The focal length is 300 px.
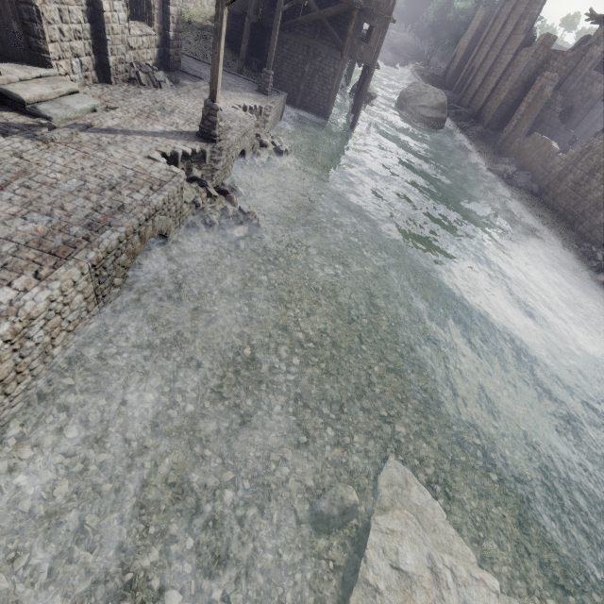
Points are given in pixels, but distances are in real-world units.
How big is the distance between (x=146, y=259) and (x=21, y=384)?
4403 millimetres

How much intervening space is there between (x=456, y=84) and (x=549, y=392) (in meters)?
57.3

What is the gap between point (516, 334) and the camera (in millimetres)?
12898

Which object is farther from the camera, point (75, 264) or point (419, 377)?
point (419, 377)

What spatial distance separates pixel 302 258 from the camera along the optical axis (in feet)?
38.1

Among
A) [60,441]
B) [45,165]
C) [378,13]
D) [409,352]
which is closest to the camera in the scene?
[60,441]

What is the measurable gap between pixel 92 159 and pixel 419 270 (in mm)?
12941

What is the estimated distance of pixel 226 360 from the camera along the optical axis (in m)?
7.59

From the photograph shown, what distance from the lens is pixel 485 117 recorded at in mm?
37656

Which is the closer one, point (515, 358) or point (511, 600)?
point (511, 600)

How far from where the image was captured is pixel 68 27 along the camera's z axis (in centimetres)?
1034

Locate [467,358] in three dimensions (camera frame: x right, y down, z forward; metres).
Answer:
(5.98, 2.03, 10.91)

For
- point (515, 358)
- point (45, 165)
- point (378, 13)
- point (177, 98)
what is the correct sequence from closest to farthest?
point (45, 165), point (515, 358), point (177, 98), point (378, 13)

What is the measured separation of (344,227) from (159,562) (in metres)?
13.1

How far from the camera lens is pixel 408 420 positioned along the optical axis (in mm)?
8297

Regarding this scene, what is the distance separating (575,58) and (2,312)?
49529mm

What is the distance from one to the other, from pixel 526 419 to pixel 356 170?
16.9 meters

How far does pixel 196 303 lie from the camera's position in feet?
27.5

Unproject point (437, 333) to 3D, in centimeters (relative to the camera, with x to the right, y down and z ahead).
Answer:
(508, 119, 1132)

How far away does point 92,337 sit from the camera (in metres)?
6.71

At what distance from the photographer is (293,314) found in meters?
9.46

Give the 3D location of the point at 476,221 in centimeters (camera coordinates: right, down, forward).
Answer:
(1209, -560, 2097)

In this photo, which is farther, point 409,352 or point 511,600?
point 409,352
